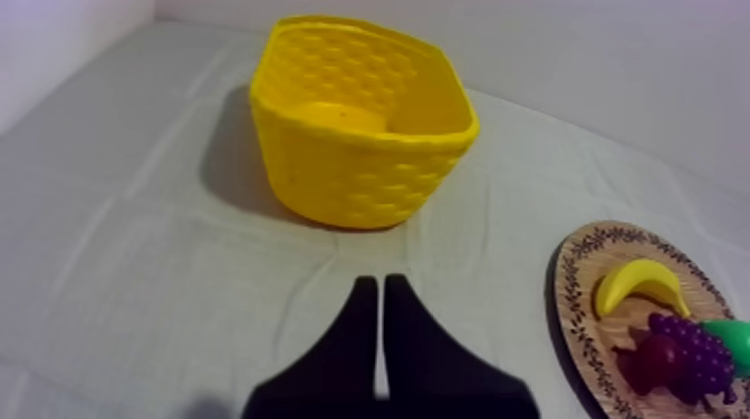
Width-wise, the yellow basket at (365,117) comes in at 172 millimeters.
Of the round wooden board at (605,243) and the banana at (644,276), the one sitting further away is the round wooden board.
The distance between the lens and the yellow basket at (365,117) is 518 millimeters.
